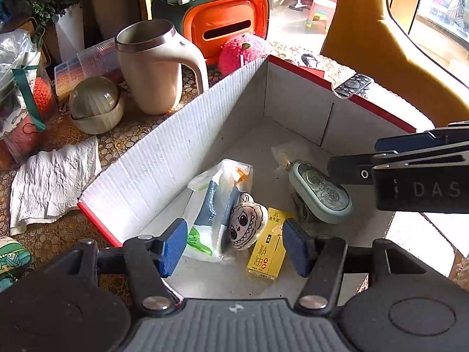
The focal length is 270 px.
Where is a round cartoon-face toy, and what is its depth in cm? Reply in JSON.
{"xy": [245, 226], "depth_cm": 23.9}
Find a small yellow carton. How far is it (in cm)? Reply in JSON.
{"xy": [268, 251], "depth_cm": 24.2}
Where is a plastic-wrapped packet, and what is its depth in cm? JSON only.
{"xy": [215, 208], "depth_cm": 25.0}
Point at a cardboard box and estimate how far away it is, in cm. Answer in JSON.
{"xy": [167, 158], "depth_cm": 26.7}
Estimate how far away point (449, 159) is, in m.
0.077
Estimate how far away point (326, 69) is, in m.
0.494
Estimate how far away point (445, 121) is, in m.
0.639
